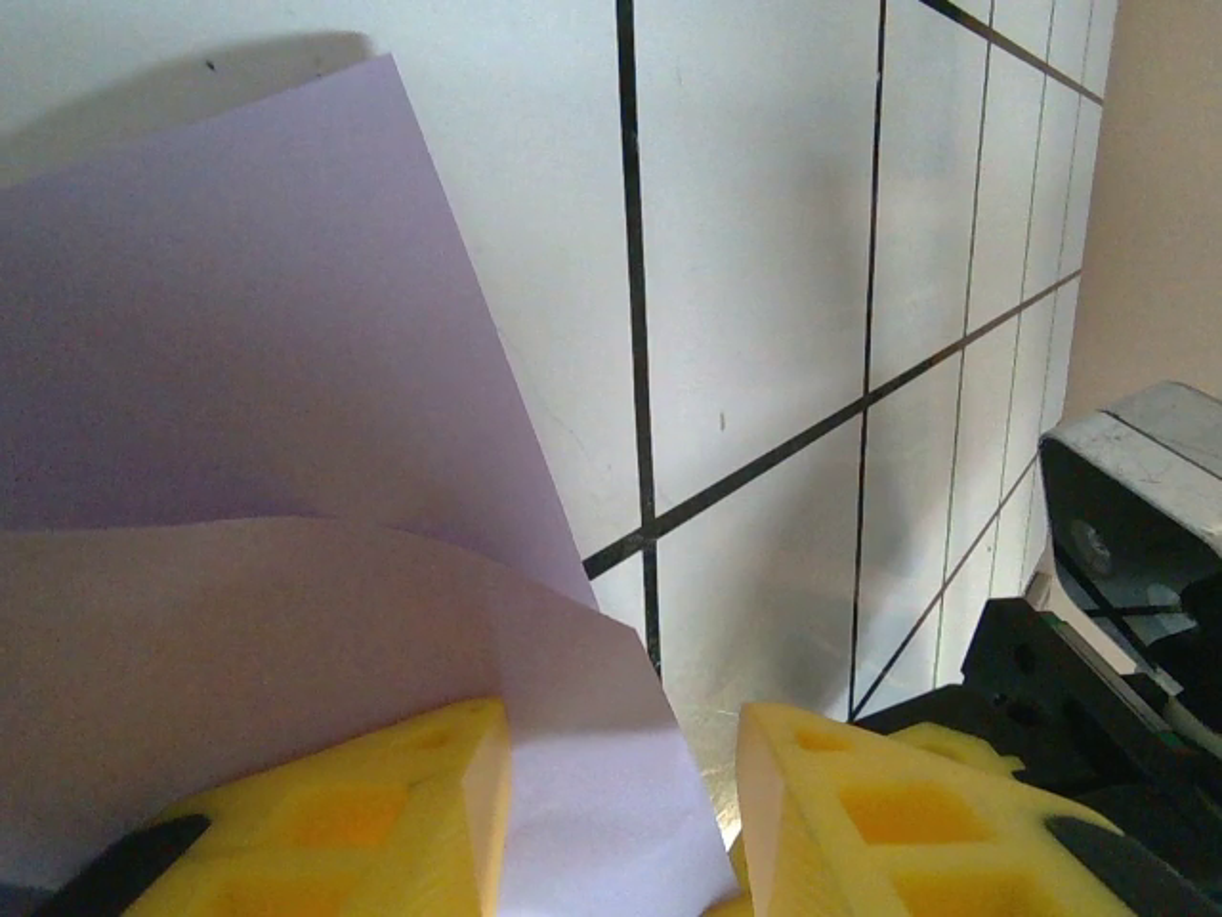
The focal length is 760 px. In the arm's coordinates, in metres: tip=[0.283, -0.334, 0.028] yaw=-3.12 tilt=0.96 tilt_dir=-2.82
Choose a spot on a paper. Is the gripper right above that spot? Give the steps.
Paper: at (249, 329)
Where the gripper would land: (566, 716)
Error right in the image: about -0.032 m
Error up in the image: about 0.051 m
Image right, in the arm's axes = (cos(yaw), sin(yaw)) = (cos(-3.12), sin(-3.12)) = (-1.000, -0.022)
Image up, in the arm's axes = (-sin(yaw), cos(yaw)) = (0.022, -1.000)
Move = error right * image right + error up * image up = -0.032 * (-1.000, -0.022) + 0.051 * (0.022, -1.000) = (0.033, -0.050) m
New position = tip + move = (0.283, -0.334) + (0.033, -0.050) = (0.316, -0.384) m
Distance to move = sqrt(0.033^2 + (-0.050)^2) = 0.060 m
Lined up (within 0.02 m)? 0.060 >= 0.02, so no
